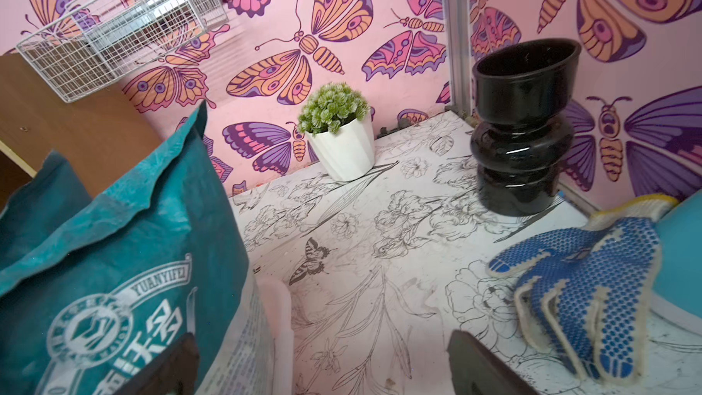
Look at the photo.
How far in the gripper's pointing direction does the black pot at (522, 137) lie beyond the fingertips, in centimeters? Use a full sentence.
To be level with the black pot at (522, 137), the gripper must still advance 23.7 centimeters.
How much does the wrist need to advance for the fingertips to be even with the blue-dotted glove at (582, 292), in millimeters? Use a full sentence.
Only counting the approach direction, the blue-dotted glove at (582, 292) is forward of the fingertip plane by 104 millimeters.
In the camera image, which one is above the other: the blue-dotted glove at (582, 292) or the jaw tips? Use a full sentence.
The blue-dotted glove at (582, 292) appears above the jaw tips in the camera image.
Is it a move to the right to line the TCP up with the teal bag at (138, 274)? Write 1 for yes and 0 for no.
0
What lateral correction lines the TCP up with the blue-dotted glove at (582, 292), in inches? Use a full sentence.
Lining my fingers up with the blue-dotted glove at (582, 292) takes a sideways move of 8.6 inches right.
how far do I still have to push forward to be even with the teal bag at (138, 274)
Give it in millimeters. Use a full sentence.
Depth-wise, along the approach, the teal bag at (138, 274) lies in front of the fingers by 20 millimeters.
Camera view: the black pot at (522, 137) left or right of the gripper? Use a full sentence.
Aligning the TCP with the black pot at (522, 137) requires a shift to the right.
